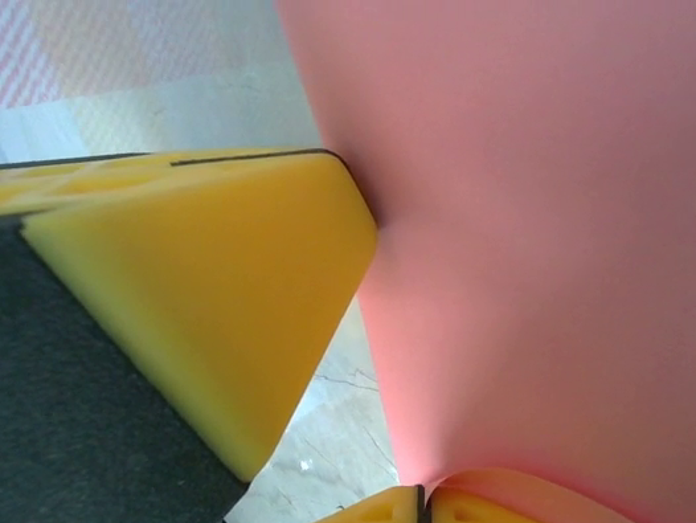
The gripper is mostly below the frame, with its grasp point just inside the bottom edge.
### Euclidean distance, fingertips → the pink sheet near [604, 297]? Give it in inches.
2.2in

